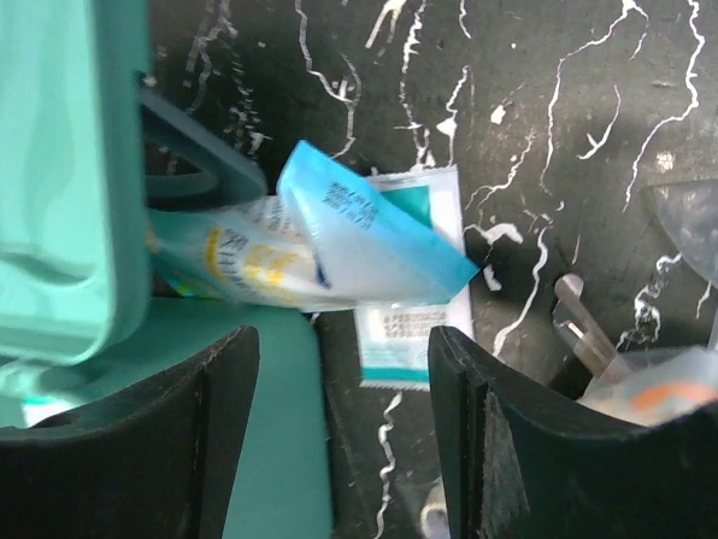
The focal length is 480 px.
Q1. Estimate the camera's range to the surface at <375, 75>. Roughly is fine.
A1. 8 in

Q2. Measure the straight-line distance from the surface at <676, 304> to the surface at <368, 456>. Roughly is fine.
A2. 6 in

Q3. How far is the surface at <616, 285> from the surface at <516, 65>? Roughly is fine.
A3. 4 in

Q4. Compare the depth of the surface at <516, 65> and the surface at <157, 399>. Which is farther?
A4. the surface at <516, 65>

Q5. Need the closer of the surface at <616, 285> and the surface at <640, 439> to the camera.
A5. the surface at <640, 439>

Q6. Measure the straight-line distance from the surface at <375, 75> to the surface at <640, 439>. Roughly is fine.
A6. 8 in

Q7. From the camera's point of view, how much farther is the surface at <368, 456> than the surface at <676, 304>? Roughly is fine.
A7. 3 in

